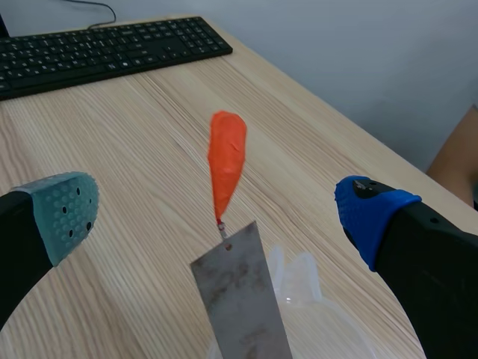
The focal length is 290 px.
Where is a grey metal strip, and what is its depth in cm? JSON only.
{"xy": [241, 300], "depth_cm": 15.4}
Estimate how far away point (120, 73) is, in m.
0.416
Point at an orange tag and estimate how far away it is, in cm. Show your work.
Position in the image: (225, 161)
Edges: (209, 167), (242, 169)
Apparent span = √((242 − 209)² + (169 − 167)²) = 33 px
Actual span ≈ 1.6 cm
Distance = focal length × actual span ÷ apparent span = 290 × 1.6 ÷ 33 = 14.1 cm
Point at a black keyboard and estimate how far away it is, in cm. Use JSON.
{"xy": [104, 48], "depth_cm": 43.3}
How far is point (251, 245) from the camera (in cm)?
15.6
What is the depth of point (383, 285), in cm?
28.0
